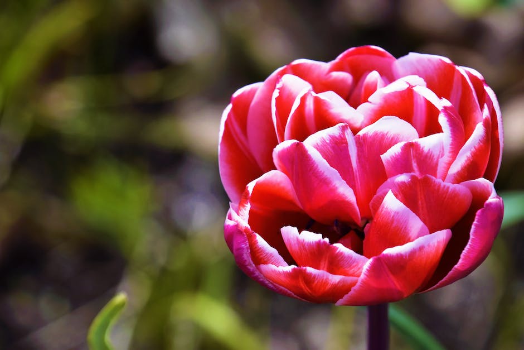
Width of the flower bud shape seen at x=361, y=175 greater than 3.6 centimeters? yes
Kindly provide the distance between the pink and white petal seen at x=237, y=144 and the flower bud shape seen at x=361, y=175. around 4.5 centimeters
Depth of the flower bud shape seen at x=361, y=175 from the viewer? around 28.2 centimeters
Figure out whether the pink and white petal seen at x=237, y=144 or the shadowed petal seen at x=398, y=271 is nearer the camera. the shadowed petal
